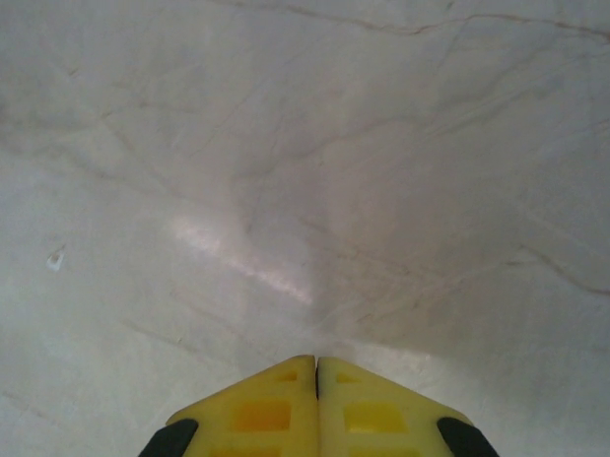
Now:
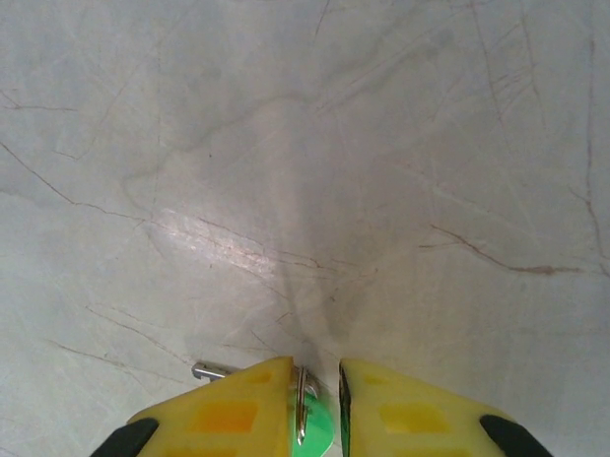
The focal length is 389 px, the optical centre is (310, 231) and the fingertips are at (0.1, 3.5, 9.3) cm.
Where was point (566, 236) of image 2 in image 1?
out of view
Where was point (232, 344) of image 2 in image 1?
[309, 338]
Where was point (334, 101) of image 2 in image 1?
[445, 128]
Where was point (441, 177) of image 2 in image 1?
[536, 203]
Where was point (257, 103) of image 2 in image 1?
[373, 122]
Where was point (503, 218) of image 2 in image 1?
[587, 244]
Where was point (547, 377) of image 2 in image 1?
out of view
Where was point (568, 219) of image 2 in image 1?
out of view
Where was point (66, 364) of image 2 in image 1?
[138, 346]
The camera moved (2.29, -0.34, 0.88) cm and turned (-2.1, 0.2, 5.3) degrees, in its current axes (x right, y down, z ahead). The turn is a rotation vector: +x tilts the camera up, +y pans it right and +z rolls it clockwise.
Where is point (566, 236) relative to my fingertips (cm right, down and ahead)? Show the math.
Same point in image 1: out of view, so can't triangulate
Depth by eye ≈ 7.4 cm
Right of the camera = (x - centre x) × depth / focal length = (566 - 310) × 7.4 / 389 = 4.9 cm
Down from the camera = (y - centre y) × depth / focal length = (236 - 231) × 7.4 / 389 = 0.1 cm
Offset = (right, down, depth) - fingertips = (4.9, 0.1, 7.4) - (0.1, 3.5, 9.3) = (4.8, -3.4, -1.9) cm
If I closed now, would that point be between the fingertips? no
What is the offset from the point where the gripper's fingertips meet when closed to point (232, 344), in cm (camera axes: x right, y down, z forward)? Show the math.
Same point in image 1: (309, 338)
Lens distortion: small
Corrected for the turn = (309, 338) rotated by (2.1, -0.2, -5.3) degrees = (317, 323)
Parallax in x = 317 - 232 = 85 px
Pixels from centre = 317 - 310 = 7 px
Depth = (focal length × move right - pixels from centre × move ahead) / parallax = (389 × 2.29 - 7 × 0.88) / 85 = (890.81 - 6.16) / 85 = 884.65 / 85 = 10.4 cm
Right of the camera = (x - centre x) × depth / focal length = (232 - 310) × 10.4 / 389 = -2.1 cm
Down from the camera = (y - centre y) × depth / focal length = (344 - 231) × 10.4 / 389 = 3.0 cm
Offset = (right, down, depth) - fingertips = (-2.1, 3.0, 10.4) - (0.1, 3.5, 9.3) = (-2.2, -0.5, 1.1) cm
If I closed now, would that point be between the fingertips? maybe
